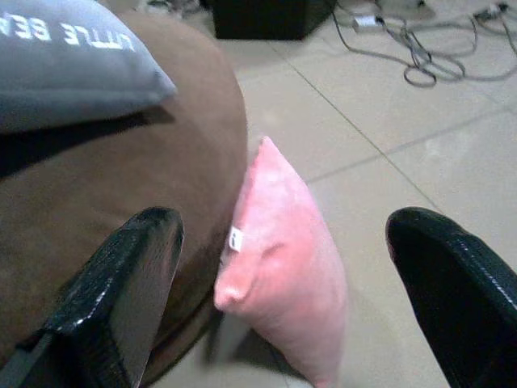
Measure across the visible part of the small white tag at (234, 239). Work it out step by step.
Actual size ≈ 2.9 cm
Edge pixels: (233, 250), (237, 229)
Size in pixels = √((237 − 233)² + (250 − 229)²) = 21 px
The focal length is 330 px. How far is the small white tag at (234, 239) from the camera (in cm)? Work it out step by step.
Distance = focal length × actual size / size in pixels = 330 × 2.9 / 21 = 45.6 cm
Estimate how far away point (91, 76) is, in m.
0.379
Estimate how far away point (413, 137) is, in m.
1.086
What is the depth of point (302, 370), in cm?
59.6
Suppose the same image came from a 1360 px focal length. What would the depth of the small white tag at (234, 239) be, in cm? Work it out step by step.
Distance = focal length × actual size / size in pixels = 1360 × 2.9 / 21 = 187.8 cm
